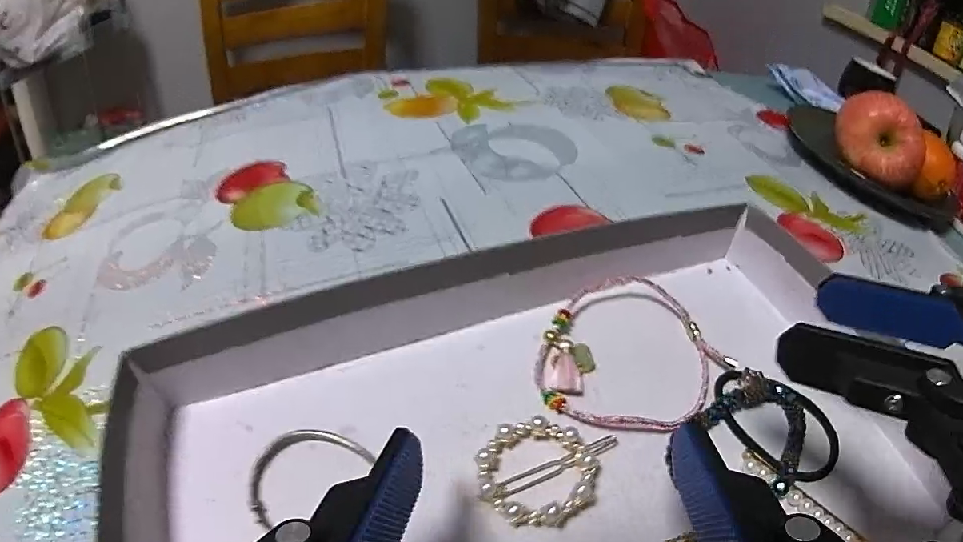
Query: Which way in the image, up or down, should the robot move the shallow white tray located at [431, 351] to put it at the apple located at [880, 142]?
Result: up
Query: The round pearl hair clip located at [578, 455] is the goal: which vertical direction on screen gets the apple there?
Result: down
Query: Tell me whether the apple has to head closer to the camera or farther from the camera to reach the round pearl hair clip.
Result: closer
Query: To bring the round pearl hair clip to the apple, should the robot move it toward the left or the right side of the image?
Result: right
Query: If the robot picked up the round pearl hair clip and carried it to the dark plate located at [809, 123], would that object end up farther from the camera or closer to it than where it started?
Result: farther
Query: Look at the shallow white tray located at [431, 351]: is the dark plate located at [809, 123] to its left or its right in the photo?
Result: right
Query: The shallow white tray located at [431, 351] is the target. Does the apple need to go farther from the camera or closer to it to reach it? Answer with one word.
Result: closer
